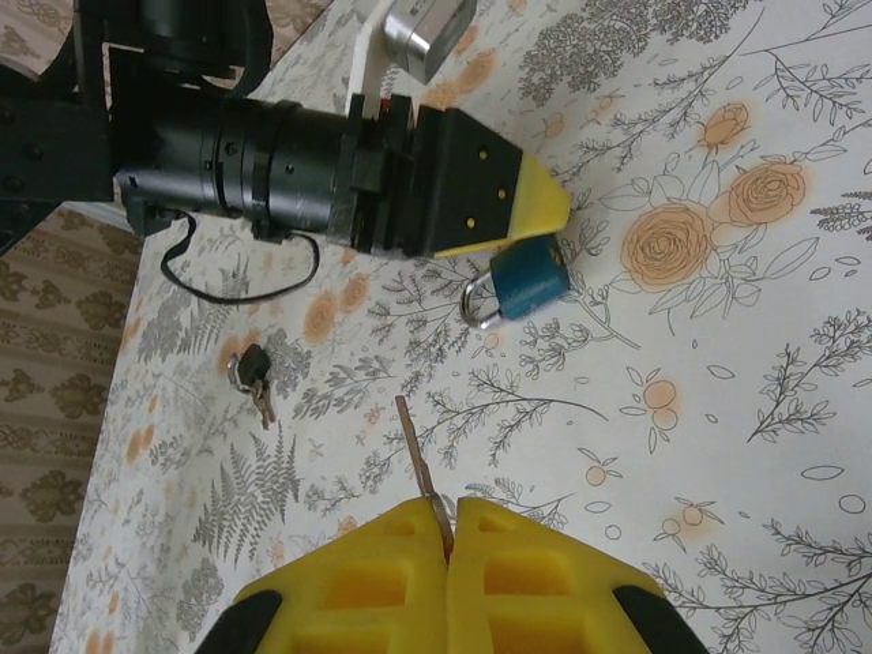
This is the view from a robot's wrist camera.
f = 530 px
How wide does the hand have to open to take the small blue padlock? 3.5 cm
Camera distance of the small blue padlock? 25.4 cm
